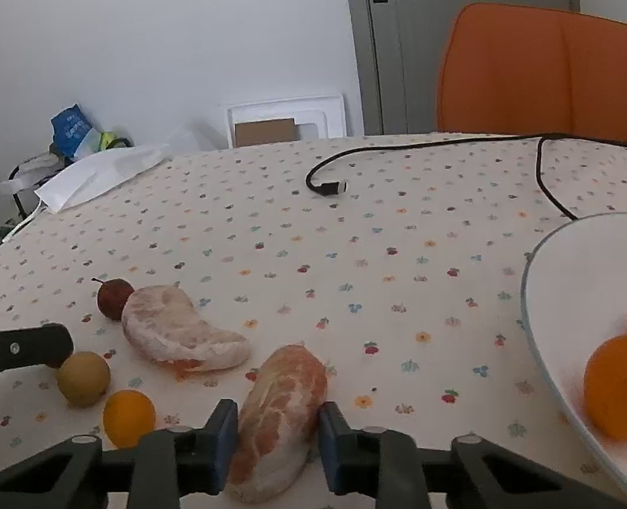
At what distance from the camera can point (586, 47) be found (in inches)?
22.01

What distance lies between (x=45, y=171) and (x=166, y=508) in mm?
2022

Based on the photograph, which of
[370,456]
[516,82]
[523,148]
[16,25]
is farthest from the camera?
[16,25]

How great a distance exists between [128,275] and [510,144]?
15.09 inches

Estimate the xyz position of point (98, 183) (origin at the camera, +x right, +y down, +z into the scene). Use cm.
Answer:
(-23.0, -8.2, 43.3)

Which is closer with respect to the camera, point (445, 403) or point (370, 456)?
point (370, 456)

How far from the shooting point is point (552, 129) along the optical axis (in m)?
0.600

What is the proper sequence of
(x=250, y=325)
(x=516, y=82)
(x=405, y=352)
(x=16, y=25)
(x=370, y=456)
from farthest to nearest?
(x=16, y=25) → (x=516, y=82) → (x=250, y=325) → (x=405, y=352) → (x=370, y=456)

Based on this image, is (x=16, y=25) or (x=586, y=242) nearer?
(x=586, y=242)

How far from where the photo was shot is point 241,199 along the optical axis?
36.9cm

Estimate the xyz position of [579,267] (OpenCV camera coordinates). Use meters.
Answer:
(0.131, 0.003, 0.188)

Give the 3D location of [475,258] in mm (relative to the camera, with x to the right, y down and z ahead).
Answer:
(97, 1, 253)

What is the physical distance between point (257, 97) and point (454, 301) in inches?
61.80

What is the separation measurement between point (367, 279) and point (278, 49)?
150.3cm

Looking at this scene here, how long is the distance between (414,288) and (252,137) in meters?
1.520

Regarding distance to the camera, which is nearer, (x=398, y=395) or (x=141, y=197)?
(x=398, y=395)

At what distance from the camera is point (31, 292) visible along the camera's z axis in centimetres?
28.8

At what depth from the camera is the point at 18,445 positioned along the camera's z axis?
16.5cm

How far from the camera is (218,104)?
165.4cm

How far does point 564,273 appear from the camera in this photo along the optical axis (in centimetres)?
18.2

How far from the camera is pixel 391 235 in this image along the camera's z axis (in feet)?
0.943

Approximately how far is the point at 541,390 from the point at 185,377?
6.42 inches

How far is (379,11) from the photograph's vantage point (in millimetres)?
1391
